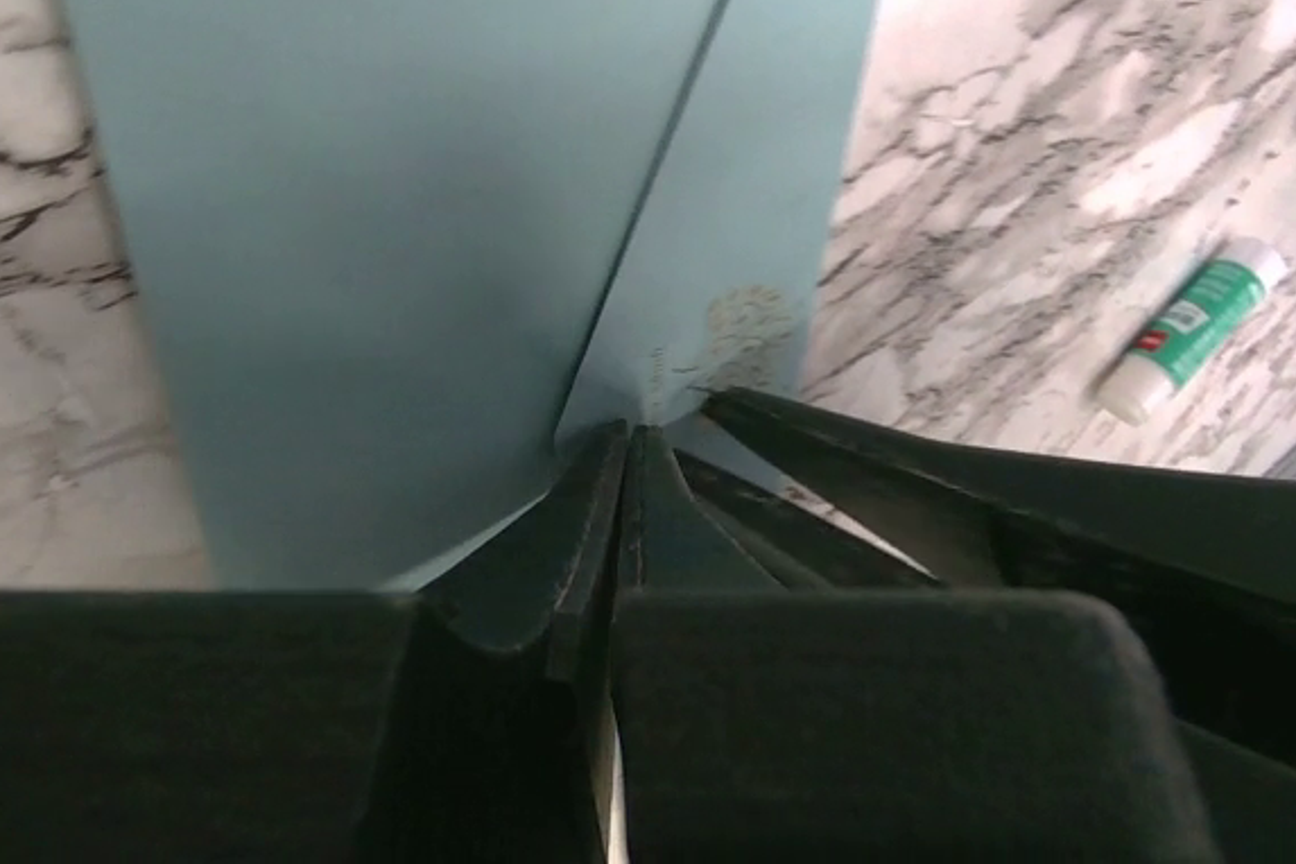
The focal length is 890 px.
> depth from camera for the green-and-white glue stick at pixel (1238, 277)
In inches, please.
11 in
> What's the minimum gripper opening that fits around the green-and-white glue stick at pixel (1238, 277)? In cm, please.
2 cm
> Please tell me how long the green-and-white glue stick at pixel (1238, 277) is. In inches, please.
3 in
